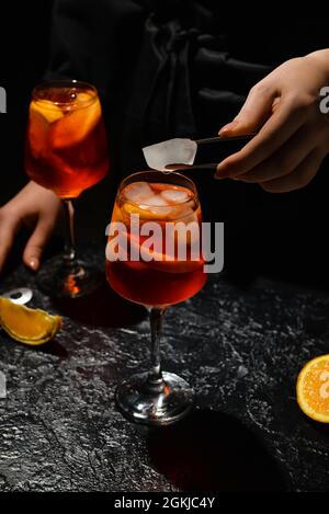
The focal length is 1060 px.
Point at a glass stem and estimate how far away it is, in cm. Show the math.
Location: (156, 351)
Opposite edges: (156, 307), (156, 392)
Apparent size = 392 - 307 = 85 px
Real size ~ 8.0 cm
Distance from the camera = focal length * real size / apparent size = 1060 * 8.0 / 85 = 99.8 cm
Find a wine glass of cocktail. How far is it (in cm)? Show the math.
Location: (155, 278)
Opposite edges: (155, 171), (155, 423)
Apparent size = 423 - 171 = 252 px
Real size ~ 21.9 cm
Distance from the camera = focal length * real size / apparent size = 1060 * 21.9 / 252 = 92.1 cm
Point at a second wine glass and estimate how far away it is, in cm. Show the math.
Location: (67, 168)
Opposite edges: (65, 82), (69, 295)
Apparent size = sqrt((69 - 65)**2 + (295 - 82)**2) = 213 px
Real size ~ 22.3 cm
Distance from the camera = focal length * real size / apparent size = 1060 * 22.3 / 213 = 111.0 cm
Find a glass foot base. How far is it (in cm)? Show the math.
Location: (154, 400)
Opposite edges: (115, 398), (193, 400)
Apparent size = sqrt((193 - 115)**2 + (400 - 398)**2) = 78 px
Real size ~ 7.2 cm
Distance from the camera = focal length * real size / apparent size = 1060 * 7.2 / 78 = 97.8 cm
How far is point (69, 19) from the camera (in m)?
1.321
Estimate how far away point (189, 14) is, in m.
1.236
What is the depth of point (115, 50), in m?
1.295
